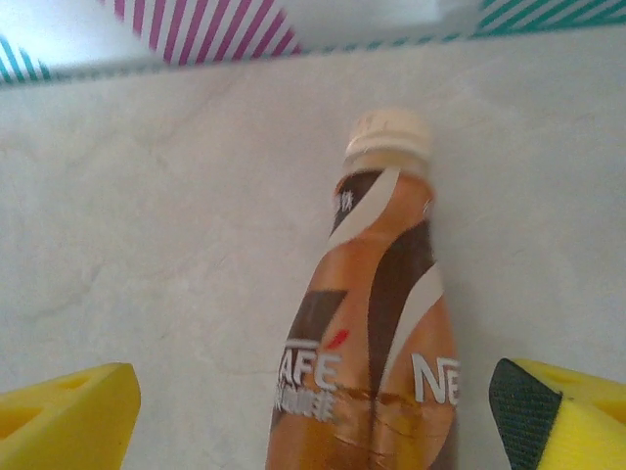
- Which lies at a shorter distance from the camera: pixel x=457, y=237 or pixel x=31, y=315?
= pixel x=457, y=237
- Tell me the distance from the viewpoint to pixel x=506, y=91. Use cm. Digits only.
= 16.2
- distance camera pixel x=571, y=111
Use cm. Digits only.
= 15.3
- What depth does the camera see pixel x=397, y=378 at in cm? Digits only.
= 10.2
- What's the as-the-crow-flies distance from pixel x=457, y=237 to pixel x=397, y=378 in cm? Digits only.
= 7.7
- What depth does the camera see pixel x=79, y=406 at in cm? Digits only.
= 7.1
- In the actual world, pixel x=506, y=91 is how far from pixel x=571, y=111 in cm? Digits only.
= 2.6
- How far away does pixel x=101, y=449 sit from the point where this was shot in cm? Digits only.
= 7.8
